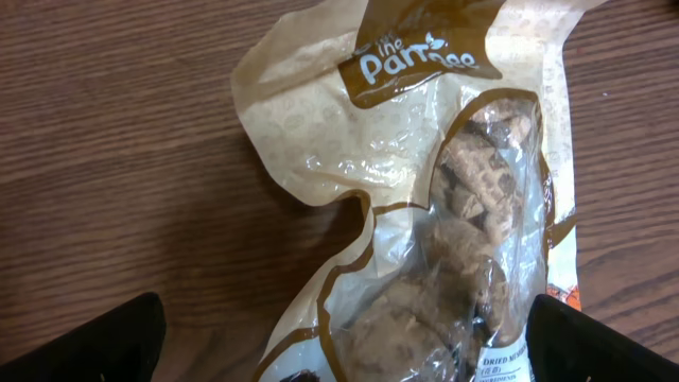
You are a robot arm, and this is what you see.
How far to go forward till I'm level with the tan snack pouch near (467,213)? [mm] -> 49 millimetres
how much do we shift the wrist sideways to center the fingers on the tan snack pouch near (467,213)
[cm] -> 5.2 centimetres right
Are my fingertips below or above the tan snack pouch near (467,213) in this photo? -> below
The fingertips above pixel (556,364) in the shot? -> yes
